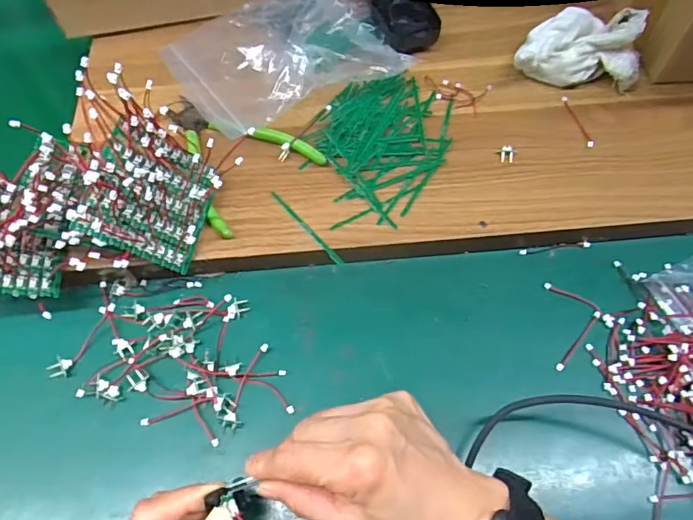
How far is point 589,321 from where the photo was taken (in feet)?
1.262

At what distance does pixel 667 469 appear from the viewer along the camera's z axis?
336 mm

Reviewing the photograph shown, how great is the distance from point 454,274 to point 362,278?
7.3 centimetres

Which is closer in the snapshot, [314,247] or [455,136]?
[314,247]

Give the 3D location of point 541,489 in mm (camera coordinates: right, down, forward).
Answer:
(130, 153, 340)

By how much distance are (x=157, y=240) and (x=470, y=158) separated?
25.3 centimetres

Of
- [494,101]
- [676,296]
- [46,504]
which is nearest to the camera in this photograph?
[46,504]

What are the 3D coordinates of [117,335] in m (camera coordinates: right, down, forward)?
(-0.169, 0.056, 0.384)

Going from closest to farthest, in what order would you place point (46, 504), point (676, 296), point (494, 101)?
point (46, 504), point (676, 296), point (494, 101)

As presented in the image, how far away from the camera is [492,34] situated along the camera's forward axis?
484mm

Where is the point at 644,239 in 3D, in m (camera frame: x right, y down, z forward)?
(0.242, -0.016, 0.410)

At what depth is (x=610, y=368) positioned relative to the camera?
36.5 cm

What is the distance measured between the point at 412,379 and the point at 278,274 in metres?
0.130

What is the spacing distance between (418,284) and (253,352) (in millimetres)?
135

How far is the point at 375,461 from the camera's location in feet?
0.808

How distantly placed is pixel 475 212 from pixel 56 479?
0.351 m

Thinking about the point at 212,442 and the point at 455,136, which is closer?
the point at 212,442

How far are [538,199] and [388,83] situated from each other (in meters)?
0.168

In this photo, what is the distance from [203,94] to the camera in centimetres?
44.7

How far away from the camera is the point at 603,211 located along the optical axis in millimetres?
397

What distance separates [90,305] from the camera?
1.292 ft

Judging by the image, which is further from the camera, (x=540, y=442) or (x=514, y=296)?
(x=514, y=296)

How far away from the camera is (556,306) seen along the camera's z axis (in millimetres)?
391
